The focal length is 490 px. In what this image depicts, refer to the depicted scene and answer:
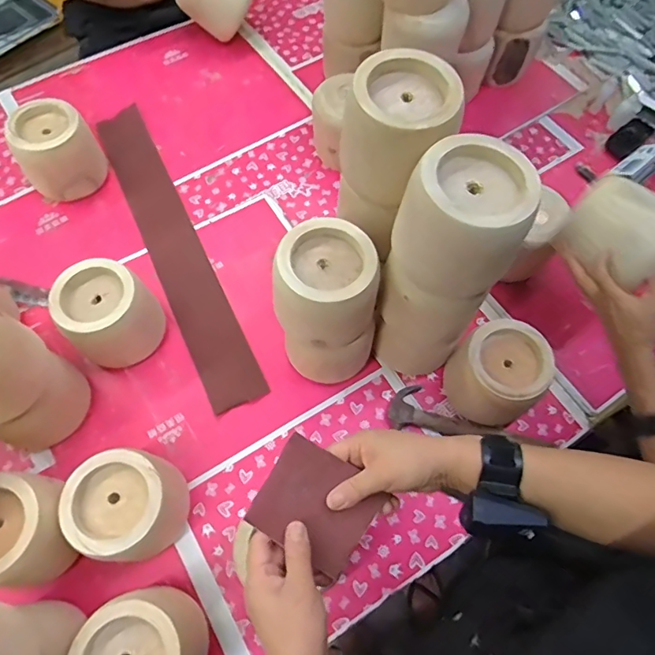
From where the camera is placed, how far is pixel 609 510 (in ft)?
1.375

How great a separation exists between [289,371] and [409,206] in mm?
386

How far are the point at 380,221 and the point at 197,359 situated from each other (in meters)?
0.381

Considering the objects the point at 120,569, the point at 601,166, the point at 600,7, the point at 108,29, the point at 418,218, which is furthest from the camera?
the point at 108,29

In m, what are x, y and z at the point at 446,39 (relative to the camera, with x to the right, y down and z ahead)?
(0.201, -0.486, 0.824)

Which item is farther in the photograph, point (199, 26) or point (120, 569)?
point (199, 26)

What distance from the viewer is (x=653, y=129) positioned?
3.394ft

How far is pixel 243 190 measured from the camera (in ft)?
3.148

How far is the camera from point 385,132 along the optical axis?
525 millimetres

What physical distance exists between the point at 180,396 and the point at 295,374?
18.5 cm

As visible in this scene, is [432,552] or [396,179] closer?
[396,179]

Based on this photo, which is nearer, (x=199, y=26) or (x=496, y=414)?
(x=496, y=414)

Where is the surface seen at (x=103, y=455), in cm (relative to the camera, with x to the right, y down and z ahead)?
(-28.0, 16.0, 61.2)

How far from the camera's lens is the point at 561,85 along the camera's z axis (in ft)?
3.642

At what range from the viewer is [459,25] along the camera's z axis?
32.58 inches

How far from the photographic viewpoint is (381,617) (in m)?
1.227

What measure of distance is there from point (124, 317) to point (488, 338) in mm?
529

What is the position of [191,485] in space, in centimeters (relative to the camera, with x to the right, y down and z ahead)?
(-20.1, 23.3, 72.2)

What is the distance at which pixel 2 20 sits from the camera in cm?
202.1

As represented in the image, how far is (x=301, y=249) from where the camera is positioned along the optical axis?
0.610 m

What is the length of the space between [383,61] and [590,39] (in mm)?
877

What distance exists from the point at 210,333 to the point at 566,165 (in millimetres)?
805

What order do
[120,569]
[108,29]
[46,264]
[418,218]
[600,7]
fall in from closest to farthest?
[418,218] → [120,569] → [46,264] → [600,7] → [108,29]
